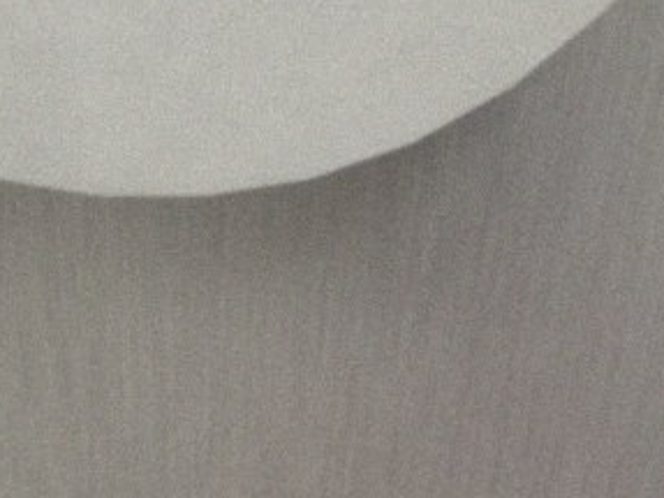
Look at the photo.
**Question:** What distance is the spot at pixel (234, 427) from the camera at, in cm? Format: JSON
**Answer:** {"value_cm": 20.2}

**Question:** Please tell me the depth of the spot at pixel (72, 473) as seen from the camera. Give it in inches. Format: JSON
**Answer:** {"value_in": 8.3}

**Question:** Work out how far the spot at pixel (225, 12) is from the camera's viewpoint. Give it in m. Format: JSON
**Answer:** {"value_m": 0.156}

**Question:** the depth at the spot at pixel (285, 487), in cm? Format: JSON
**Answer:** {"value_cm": 20.7}

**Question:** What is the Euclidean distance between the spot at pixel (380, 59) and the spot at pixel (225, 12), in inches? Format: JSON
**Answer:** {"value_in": 1.2}

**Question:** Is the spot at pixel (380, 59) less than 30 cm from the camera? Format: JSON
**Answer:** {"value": true}

